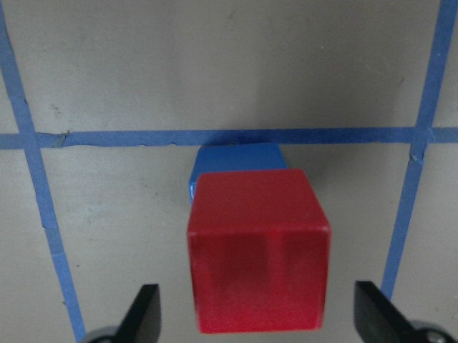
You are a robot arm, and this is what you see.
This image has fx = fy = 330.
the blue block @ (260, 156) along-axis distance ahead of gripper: 3 cm
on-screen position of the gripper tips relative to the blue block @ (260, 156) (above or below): below
